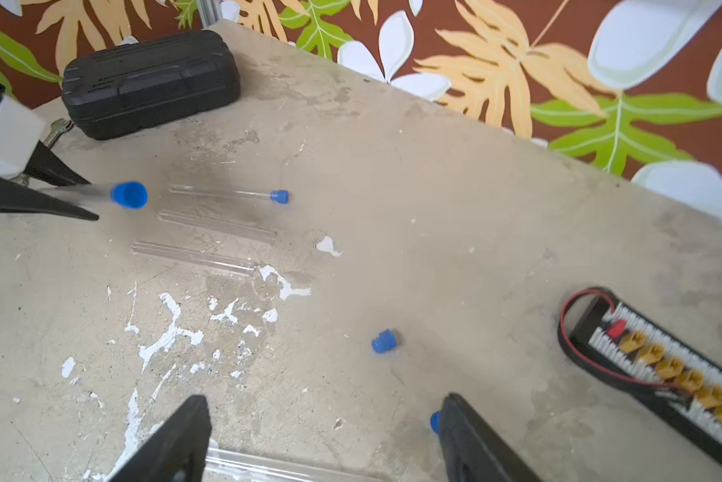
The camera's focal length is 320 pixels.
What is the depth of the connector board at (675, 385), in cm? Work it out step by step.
True size: about 6.6 cm
Edges: (655, 414), (699, 353)
Size in the image = sqrt((699 - 655)^2 + (414 - 353)^2) = 75 px
Distance = focal length * true size / size in the image = 320 * 6.6 / 75 = 28.2 cm
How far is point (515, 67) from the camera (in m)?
0.452
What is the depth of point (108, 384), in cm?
29.3
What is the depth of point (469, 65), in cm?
48.9
